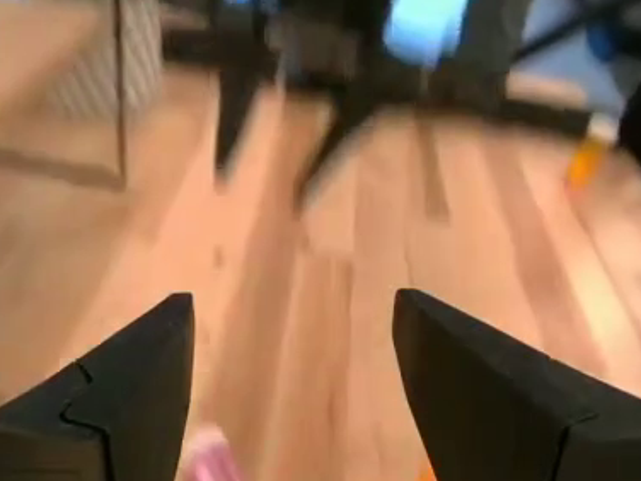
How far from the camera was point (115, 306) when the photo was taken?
0.357m

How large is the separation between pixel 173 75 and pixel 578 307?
1.582 ft

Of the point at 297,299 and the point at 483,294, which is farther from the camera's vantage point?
the point at 483,294

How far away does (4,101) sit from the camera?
249mm

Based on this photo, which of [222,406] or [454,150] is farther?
[454,150]

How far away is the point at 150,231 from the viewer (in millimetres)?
421

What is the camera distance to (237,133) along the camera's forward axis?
270mm

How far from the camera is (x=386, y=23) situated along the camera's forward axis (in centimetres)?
25.5

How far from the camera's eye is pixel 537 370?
76 millimetres

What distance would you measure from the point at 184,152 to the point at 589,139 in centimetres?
41.2

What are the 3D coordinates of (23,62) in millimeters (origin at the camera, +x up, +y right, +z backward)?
(99, -165, -283)

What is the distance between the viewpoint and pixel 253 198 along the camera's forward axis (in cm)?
48.2

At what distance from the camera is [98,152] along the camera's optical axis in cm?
48.8

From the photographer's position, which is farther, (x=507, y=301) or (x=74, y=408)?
(x=507, y=301)

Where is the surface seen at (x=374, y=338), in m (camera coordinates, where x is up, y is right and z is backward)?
(-0.067, 0.035, -0.389)

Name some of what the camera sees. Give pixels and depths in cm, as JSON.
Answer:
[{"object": "pink bottle", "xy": [215, 480], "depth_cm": 28.6}]

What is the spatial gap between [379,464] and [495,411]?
26.3cm
